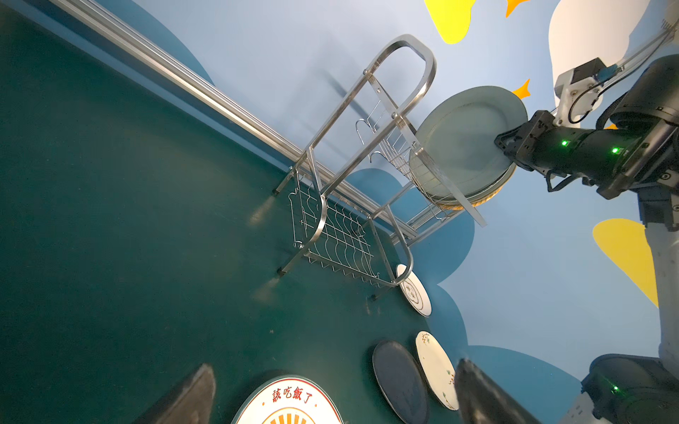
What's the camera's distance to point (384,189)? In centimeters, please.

86.8 centimeters

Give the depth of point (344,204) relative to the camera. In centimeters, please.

82.0 centimeters

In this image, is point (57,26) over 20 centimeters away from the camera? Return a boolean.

true

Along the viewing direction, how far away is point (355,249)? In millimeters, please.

713 millimeters

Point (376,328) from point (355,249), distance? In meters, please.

0.217 meters

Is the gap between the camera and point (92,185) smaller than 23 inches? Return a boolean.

true

